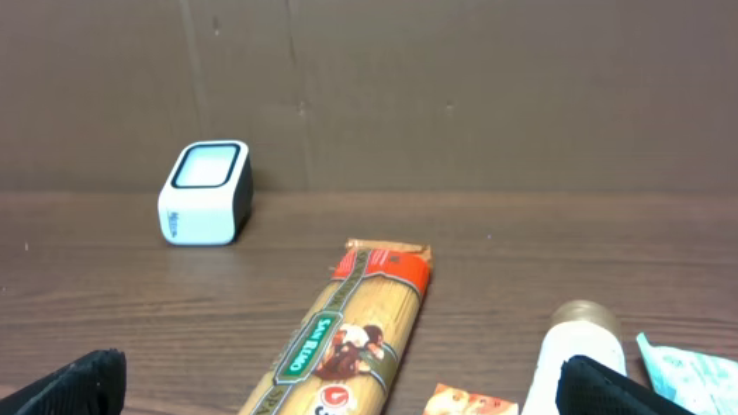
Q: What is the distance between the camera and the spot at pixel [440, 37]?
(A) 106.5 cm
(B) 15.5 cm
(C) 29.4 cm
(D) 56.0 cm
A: (D)
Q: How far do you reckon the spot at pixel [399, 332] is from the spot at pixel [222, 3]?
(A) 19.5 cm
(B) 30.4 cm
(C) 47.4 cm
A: (C)
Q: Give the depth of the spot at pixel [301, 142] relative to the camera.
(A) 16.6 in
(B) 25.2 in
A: (B)
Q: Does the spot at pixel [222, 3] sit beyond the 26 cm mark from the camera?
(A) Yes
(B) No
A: (A)
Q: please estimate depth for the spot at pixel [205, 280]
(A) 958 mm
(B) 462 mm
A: (B)
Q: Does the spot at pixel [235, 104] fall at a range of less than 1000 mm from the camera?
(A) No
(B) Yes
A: (B)
